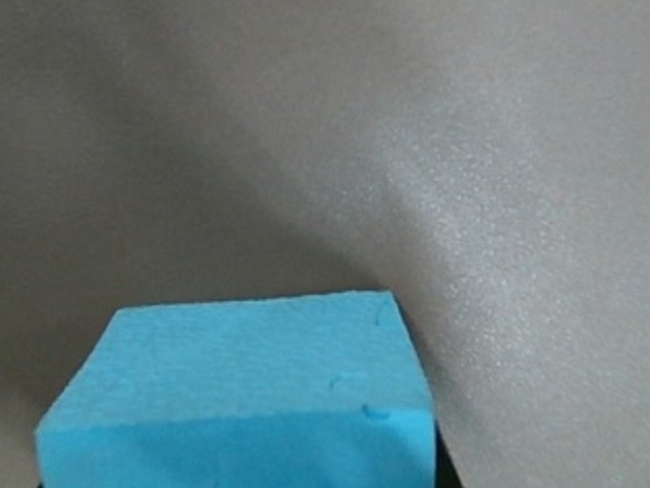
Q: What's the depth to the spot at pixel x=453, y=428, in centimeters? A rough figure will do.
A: 18 centimeters
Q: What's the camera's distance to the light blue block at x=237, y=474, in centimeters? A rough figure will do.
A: 12 centimeters
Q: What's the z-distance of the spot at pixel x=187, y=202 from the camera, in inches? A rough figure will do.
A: 7 inches
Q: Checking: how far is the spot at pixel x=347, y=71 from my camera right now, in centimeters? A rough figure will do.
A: 16 centimeters
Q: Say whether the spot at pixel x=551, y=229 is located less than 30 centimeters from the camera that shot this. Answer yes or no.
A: Yes
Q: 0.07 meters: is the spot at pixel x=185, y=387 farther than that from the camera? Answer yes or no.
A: Yes
